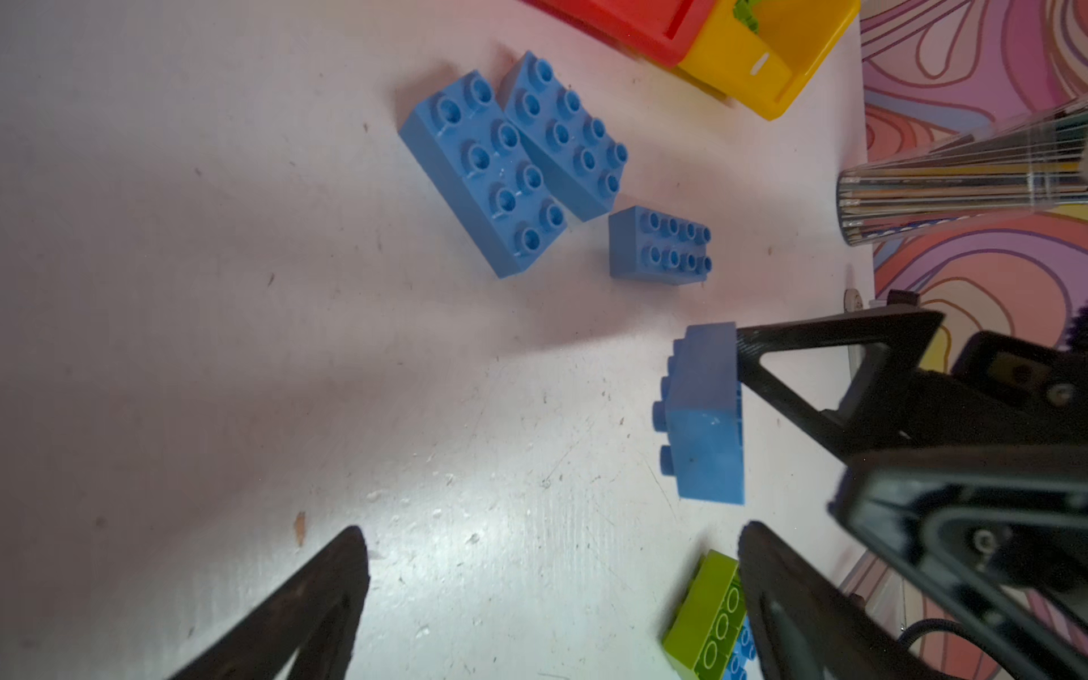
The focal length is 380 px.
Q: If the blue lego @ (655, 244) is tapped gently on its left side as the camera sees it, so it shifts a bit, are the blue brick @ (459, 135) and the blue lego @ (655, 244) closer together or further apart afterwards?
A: further apart
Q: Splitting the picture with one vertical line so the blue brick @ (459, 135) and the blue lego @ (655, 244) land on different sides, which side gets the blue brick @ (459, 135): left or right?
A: left
